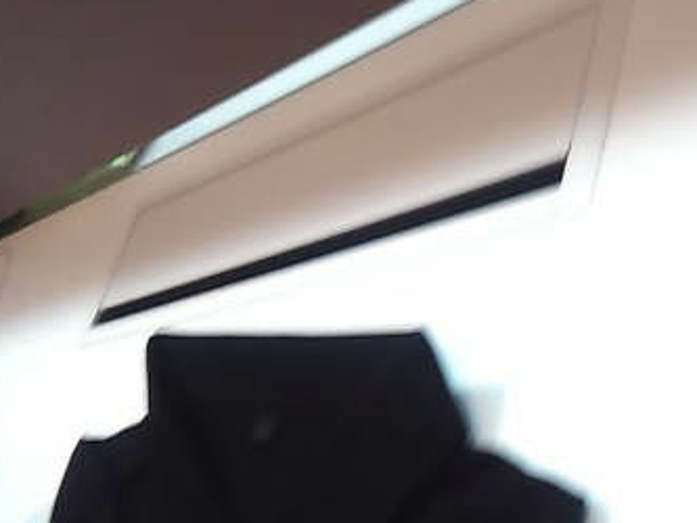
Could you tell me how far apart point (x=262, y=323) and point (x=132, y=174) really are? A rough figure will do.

302 mm

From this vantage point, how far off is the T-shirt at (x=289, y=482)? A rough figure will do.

371 mm

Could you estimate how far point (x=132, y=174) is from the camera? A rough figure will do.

733 mm

